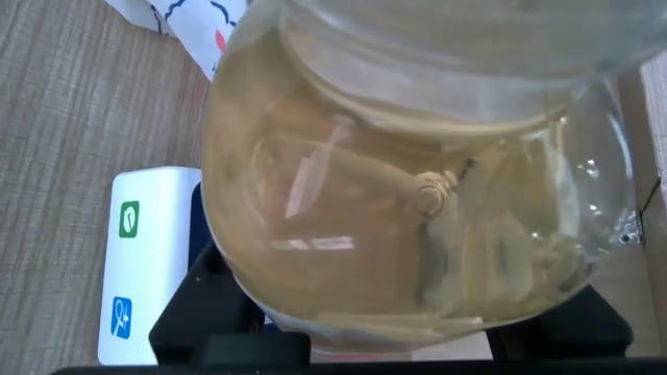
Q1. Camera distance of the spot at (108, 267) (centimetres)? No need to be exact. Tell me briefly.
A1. Seen from the camera, the spot at (108, 267) lies at a depth of 18cm.

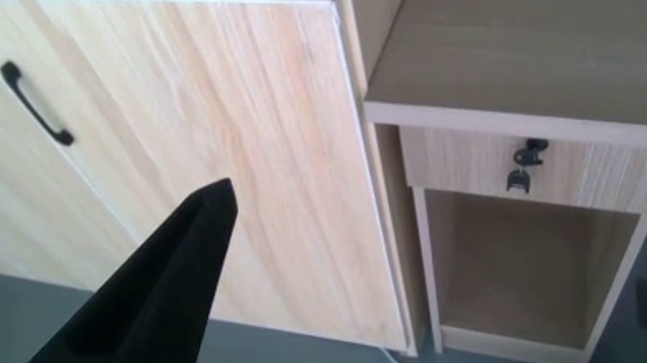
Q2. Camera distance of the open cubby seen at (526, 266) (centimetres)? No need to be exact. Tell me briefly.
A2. Seen from the camera, the open cubby seen at (526, 266) lies at a depth of 88cm.

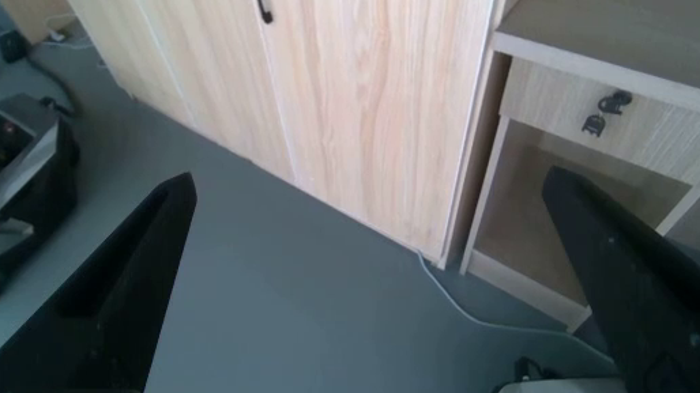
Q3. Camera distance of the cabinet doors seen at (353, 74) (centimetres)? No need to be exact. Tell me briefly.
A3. Seen from the camera, the cabinet doors seen at (353, 74) lies at a depth of 66cm.

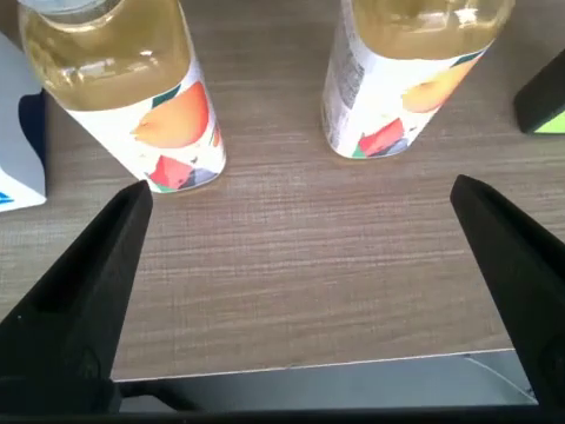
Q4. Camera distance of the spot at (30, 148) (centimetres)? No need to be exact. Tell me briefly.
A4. Seen from the camera, the spot at (30, 148) lies at a depth of 26cm.

